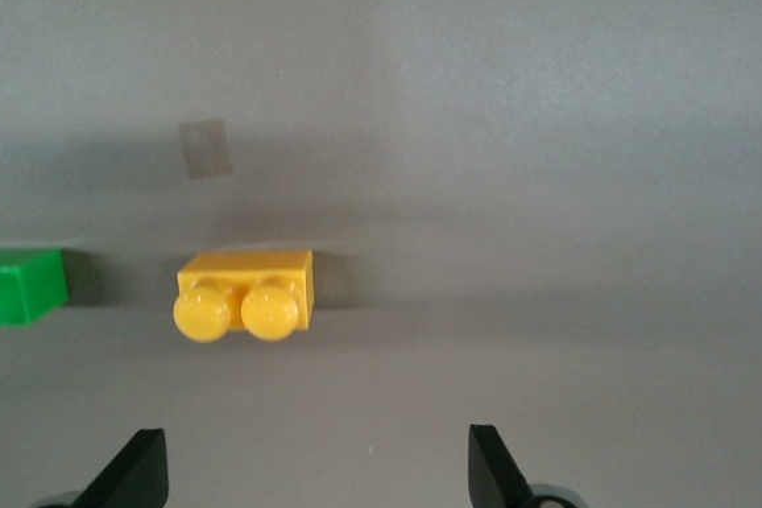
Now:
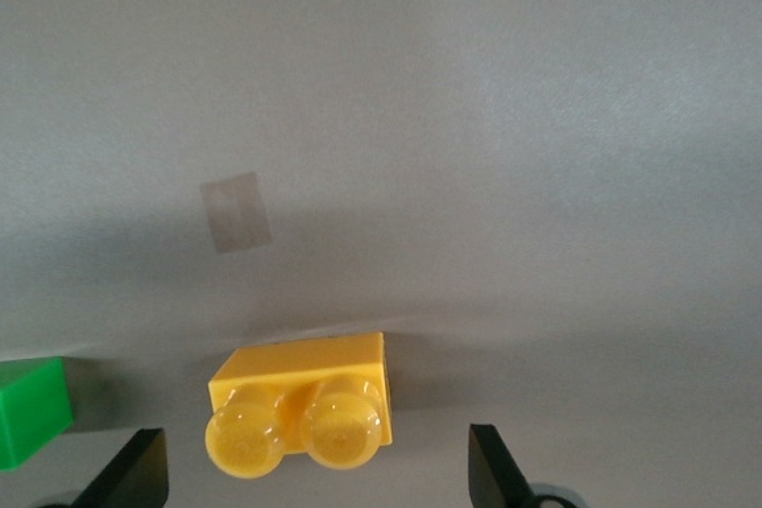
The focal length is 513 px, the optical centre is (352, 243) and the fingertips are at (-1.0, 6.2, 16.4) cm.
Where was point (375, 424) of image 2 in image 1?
[294, 312]
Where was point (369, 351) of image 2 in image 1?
[299, 262]
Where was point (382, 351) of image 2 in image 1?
[310, 263]
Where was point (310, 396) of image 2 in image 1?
[251, 289]
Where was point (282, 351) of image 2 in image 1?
[234, 257]
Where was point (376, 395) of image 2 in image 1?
[298, 292]
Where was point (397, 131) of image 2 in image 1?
[335, 98]
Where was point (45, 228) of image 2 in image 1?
[51, 145]
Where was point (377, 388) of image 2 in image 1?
[300, 288]
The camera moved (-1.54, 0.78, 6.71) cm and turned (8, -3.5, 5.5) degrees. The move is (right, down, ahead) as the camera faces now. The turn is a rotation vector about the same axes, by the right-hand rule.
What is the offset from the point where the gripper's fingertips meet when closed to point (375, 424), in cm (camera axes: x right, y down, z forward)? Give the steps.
Match in image 1: (294, 312)
Lens distortion: small
Corrected for the turn = (294, 312) rotated by (-8, 3.5, -5.5) degrees = (335, 390)
Shift in x = 335 - 375 = -40 px
Pixels from centre = 335 - 352 = -17 px
Depth = (focal length * move right - pixels from centre * move ahead) / shift = (513 * (-1.54) - (-17) * 6.71) / (-40) = (-790.02 - (-114.07)) / (-40) = -675.95 / (-40) = 16.9 cm
Right of the camera = (x - centre x) * depth / focal length = (375 - 352) * 16.9 / 513 = 0.8 cm
Down from the camera = (y - centre y) * depth / focal length = (424 - 243) * 16.9 / 513 = 6.0 cm
Offset = (right, down, depth) - fingertips = (0.8, 6.0, 16.9) - (-1.0, 6.2, 16.4) = (1.8, -0.2, 0.5) cm
Between the fingers? yes
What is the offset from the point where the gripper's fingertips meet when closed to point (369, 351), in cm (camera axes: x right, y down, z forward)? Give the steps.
Match in image 1: (299, 262)
Lens distortion: small
Corrected for the turn = (299, 262) rotated by (-8, 3.5, -5.5) degrees = (335, 338)
Shift in x = 335 - 369 = -34 px
Pixels from centre = 335 - 352 = -17 px
Depth = (focal length * move right - pixels from centre * move ahead) / shift = (513 * (-1.54) - (-17) * 6.71) / (-34) = (-790.02 - (-114.07)) / (-34) = -675.95 / (-34) = 19.9 cm
Right of the camera = (x - centre x) * depth / focal length = (369 - 352) * 19.9 / 513 = 0.7 cm
Down from the camera = (y - centre y) * depth / focal length = (351 - 243) * 19.9 / 513 = 4.2 cm
Offset = (right, down, depth) - fingertips = (0.7, 4.2, 19.9) - (-1.0, 6.2, 16.4) = (1.7, -2.0, 3.5) cm
Between the fingers? no
